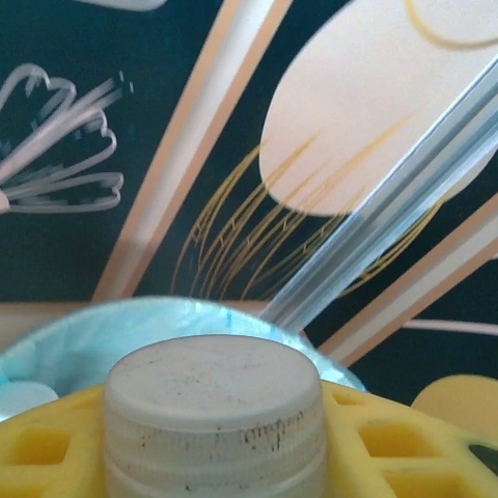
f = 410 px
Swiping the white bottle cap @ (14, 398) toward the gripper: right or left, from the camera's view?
Right.
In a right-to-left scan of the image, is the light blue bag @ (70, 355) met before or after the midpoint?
After.
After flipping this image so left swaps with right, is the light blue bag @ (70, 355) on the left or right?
Right.
